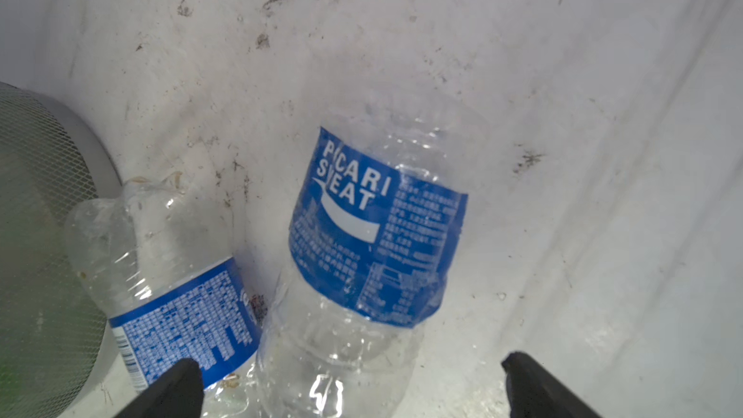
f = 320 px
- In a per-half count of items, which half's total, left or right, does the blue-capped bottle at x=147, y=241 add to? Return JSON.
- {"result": "left"}
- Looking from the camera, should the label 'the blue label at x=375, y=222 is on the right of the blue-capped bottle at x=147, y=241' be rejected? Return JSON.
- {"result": "no"}
